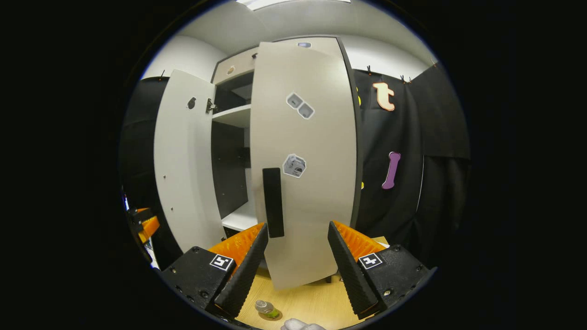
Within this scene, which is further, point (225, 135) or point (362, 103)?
point (362, 103)

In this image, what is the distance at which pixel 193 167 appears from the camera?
37.8 cm

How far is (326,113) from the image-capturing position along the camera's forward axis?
298mm

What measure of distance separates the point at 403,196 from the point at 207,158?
1.30 meters

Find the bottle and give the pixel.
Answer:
[265, 308]

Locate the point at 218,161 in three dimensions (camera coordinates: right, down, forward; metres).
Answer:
(-0.305, -0.023, 0.511)

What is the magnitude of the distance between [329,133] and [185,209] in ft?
1.61

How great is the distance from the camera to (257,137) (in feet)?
0.76

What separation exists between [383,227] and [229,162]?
1.26m

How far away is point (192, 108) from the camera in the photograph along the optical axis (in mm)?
331

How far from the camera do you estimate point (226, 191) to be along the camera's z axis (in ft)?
1.83

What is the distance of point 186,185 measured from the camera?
339 mm

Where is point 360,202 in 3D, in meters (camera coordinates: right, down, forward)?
(0.485, 0.296, 0.889)

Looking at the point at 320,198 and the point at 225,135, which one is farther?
the point at 225,135

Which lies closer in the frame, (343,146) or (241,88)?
(343,146)

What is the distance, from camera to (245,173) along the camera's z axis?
2.348 feet

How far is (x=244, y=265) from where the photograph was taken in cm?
6.6

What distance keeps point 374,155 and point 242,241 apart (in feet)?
3.18
